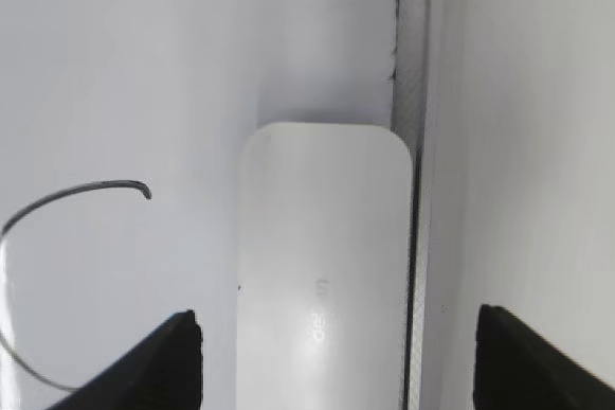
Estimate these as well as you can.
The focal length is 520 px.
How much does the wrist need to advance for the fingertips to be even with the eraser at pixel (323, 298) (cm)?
7.8cm

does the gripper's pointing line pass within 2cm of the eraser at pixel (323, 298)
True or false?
false

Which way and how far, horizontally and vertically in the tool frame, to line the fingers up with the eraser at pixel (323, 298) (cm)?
0.4cm to the left; 3.5cm down

